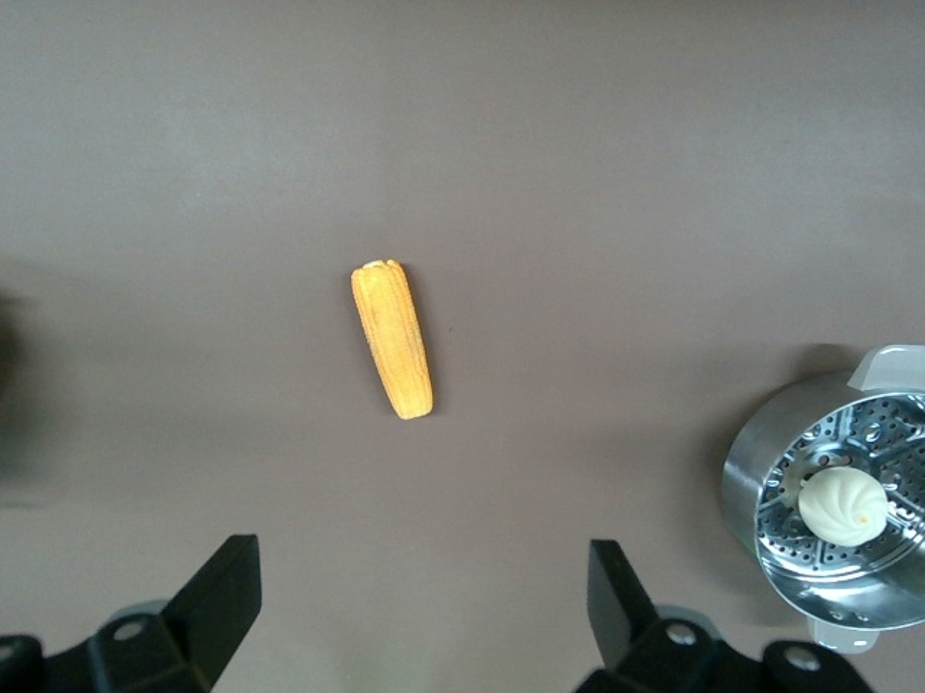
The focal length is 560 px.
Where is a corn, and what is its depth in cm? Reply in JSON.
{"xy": [380, 282], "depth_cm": 51.4}
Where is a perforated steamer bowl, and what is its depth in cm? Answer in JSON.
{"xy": [862, 578], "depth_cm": 58.1}
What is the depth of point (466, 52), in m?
0.506
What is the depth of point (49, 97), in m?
0.524
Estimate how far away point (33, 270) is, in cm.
56.1
